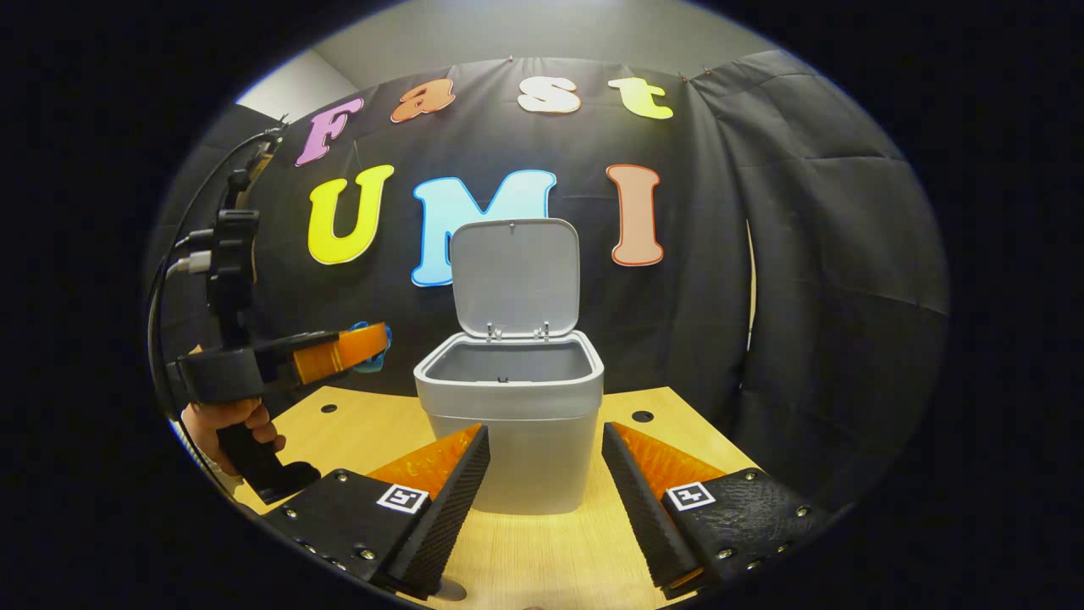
measured depth of the lid (centimeters): 37
the lid est. width (centimeters): 18
